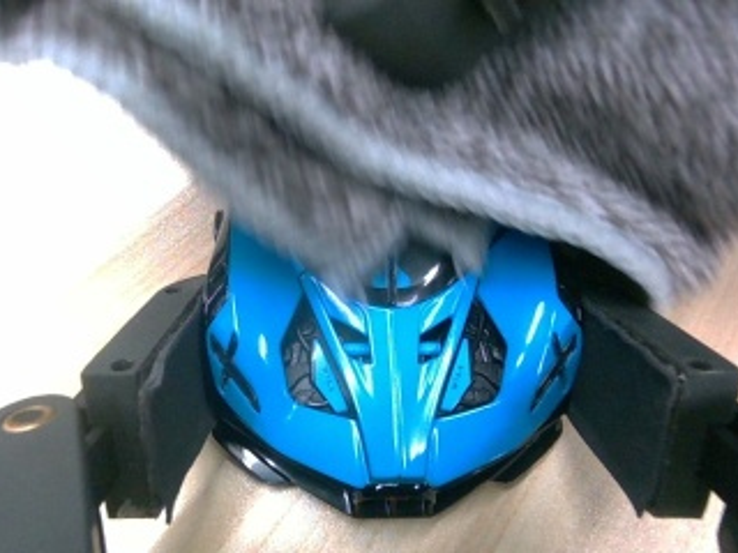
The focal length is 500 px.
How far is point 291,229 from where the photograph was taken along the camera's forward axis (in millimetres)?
69

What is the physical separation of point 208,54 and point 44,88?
114 mm

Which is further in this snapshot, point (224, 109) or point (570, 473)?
point (570, 473)

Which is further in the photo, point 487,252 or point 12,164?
point 12,164

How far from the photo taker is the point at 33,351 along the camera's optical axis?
102mm

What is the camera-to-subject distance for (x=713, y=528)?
88 mm

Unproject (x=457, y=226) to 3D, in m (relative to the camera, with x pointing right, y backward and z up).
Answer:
(0.014, -0.081, 0.008)

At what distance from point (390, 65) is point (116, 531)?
0.086 m

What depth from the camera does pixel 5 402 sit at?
9.7cm

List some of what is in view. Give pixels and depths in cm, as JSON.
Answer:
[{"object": "cloth", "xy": [425, 139], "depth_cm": 7.5}]

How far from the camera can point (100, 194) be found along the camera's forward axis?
0.408 ft

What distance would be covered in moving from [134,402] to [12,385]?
0.198 ft

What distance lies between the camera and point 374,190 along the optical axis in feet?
0.237

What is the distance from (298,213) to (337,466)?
38 mm

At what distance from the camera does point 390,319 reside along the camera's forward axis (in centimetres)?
8.0

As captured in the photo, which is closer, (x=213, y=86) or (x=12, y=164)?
(x=213, y=86)

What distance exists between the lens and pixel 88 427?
0.194 feet

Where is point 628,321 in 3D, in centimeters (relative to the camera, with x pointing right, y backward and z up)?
(3.8, -7.5, -0.7)
